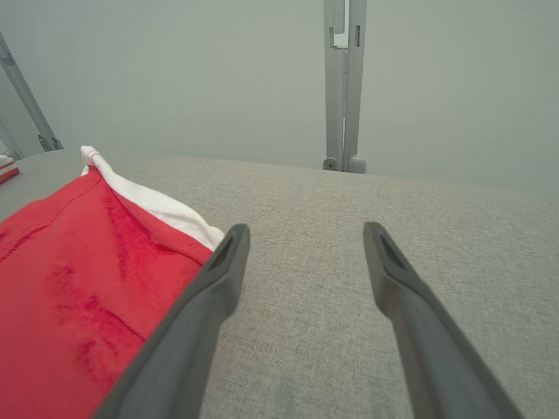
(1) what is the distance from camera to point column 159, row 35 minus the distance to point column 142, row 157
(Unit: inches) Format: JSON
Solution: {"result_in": 6.6}
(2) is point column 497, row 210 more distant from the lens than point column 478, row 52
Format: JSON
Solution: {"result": false}
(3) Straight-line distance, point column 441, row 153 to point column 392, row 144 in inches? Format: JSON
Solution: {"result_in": 3.7}
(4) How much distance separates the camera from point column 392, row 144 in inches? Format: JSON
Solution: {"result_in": 22.0}
